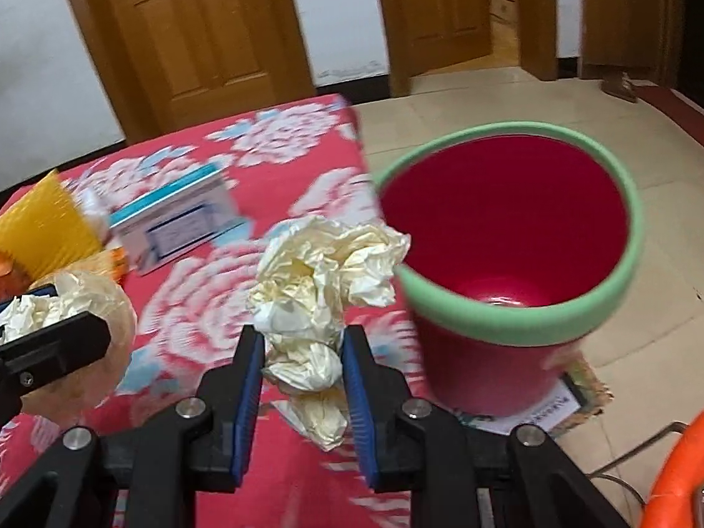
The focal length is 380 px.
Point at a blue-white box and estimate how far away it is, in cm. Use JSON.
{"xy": [190, 210], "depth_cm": 26.3}
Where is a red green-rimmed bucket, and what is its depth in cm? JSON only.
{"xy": [522, 218], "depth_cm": 38.7}
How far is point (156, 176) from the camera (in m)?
0.389
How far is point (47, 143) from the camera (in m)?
1.707
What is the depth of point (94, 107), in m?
1.621
